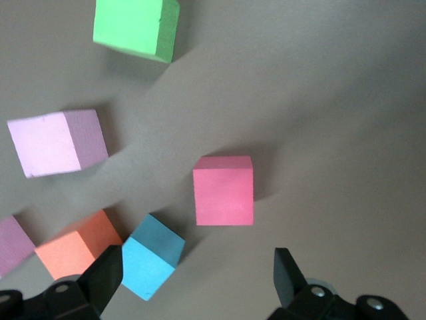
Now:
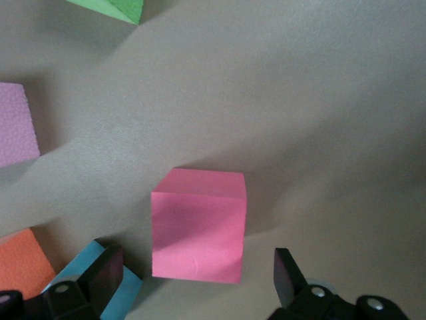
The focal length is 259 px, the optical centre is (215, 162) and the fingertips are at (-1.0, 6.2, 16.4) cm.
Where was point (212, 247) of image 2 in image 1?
[233, 202]
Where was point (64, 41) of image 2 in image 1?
[121, 78]
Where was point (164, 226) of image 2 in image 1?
[202, 191]
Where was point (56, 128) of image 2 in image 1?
[119, 137]
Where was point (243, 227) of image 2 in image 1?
[252, 188]
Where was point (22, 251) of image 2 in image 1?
[98, 226]
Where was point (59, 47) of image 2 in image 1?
[118, 83]
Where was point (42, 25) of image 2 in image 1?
[106, 70]
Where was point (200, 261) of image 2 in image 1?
[226, 212]
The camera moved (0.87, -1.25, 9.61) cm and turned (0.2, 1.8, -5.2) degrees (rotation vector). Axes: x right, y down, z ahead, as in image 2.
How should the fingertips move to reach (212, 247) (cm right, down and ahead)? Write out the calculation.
In image 1: (233, 202)
Lens distortion: small
Without the rotation = (233, 202) rotated by (-0.2, -1.8, 5.2) degrees = (221, 204)
Parallax in y = 204 - 247 = -43 px
Pixels from centre = 204 - 162 = 42 px
Depth = (focal length · move down - pixels from centre · move ahead) / parallax = (259 · (-1.25) - 42 · 9.61) / (-43) = (-323.75 - 403.62) / (-43) = -727.37 / (-43) = 16.9 cm
Right of the camera = (x - centre x) · depth / focal length = (212 - 215) · 16.9 / 259 = -0.2 cm
Down from the camera = (y - centre y) · depth / focal length = (247 - 162) · 16.9 / 259 = 5.5 cm
Offset = (right, down, depth) - fingertips = (-0.2, 5.5, 16.9) - (-1.0, 6.2, 16.4) = (0.8, -0.7, 0.5) cm
Is that point where the fingertips would close? maybe
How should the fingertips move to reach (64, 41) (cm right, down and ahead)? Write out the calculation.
In image 1: (121, 78)
Lens distortion: small
Without the rotation = (121, 78) rotated by (-0.2, -1.8, 5.2) degrees = (120, 69)
Parallax in x = 120 - 64 = 56 px
Pixels from centre = 120 - 215 = -95 px
Depth = (focal length · move right - pixels from centre · move ahead) / parallax = (259 · 0.87 - (-95) · 9.61) / 56 = (225.33 - (-912.95)) / 56 = 1138.28 / 56 = 20.3 cm
Right of the camera ≈ -11.9 cm
Down from the camera ≈ -9.7 cm
Offset = (right, down, depth) - fingertips = (-11.9, -9.7, 20.3) - (-1.0, 6.2, 16.4) = (-10.9, -15.9, 3.9) cm
Is that point where the fingertips would close? no
